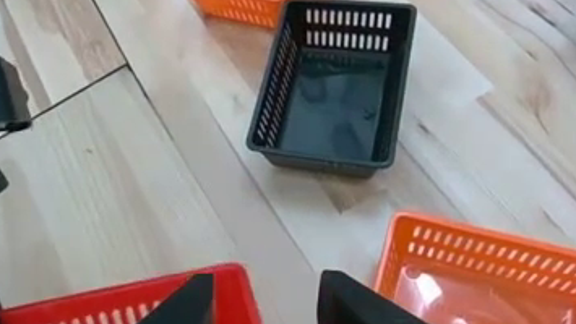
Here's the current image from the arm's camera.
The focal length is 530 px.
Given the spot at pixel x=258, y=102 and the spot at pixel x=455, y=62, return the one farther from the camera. The spot at pixel x=455, y=62
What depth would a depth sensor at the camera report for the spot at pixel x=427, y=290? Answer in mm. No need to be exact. ~410 mm
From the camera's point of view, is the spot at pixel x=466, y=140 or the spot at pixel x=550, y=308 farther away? The spot at pixel x=466, y=140
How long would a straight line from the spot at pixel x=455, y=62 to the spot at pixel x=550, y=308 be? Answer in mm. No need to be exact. ~226 mm
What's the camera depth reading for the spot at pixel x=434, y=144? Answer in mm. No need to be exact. ~469 mm
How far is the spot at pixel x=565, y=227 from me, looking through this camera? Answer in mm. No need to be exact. ~428 mm
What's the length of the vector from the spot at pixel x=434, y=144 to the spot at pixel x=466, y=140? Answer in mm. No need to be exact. ~27 mm
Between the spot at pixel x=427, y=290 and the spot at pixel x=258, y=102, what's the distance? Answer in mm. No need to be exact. ~197 mm
